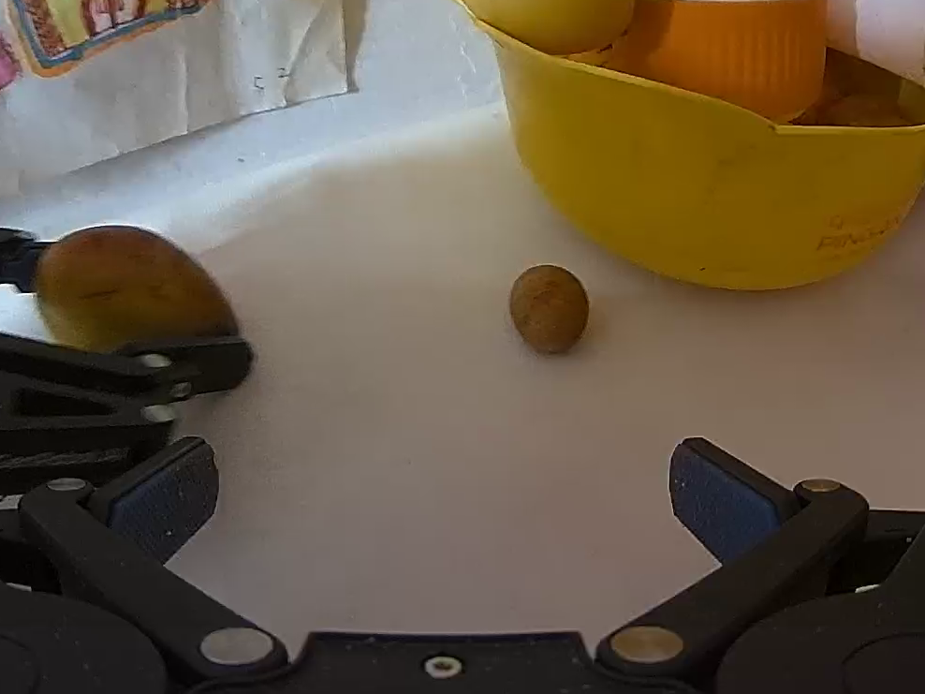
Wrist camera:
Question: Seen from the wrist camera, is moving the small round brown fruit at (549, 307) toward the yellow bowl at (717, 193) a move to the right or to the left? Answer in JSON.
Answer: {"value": "right"}

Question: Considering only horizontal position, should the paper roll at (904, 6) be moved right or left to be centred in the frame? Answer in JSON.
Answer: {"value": "left"}

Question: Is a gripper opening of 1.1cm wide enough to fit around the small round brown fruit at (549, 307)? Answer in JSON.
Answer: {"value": false}

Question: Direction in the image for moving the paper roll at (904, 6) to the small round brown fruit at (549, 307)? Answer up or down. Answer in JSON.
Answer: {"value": "down"}

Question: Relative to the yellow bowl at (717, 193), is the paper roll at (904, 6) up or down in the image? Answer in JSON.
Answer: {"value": "up"}

